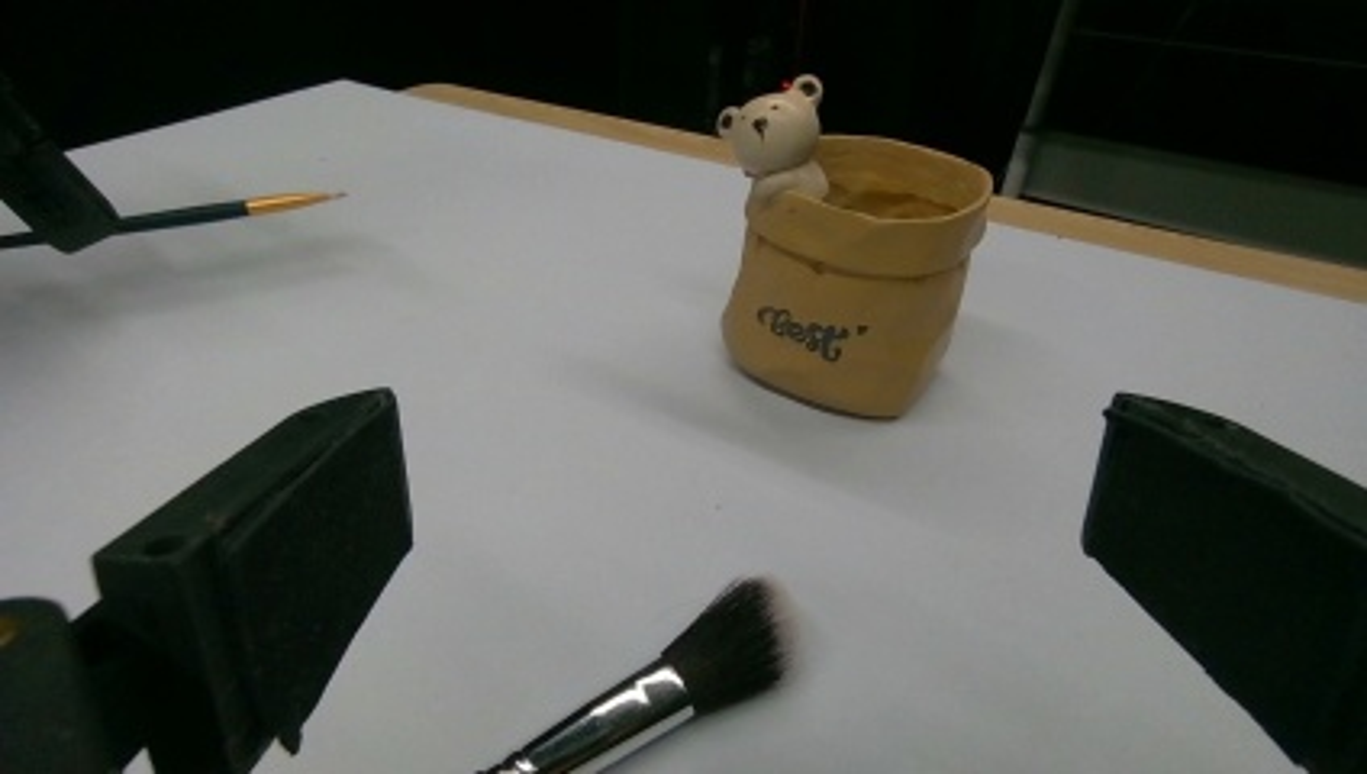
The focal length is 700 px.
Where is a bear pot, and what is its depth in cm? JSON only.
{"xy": [846, 272], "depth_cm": 21.5}
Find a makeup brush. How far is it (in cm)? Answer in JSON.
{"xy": [659, 685], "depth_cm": 15.7}
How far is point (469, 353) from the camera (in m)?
0.284
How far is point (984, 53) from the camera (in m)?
1.511
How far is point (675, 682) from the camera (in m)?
0.158
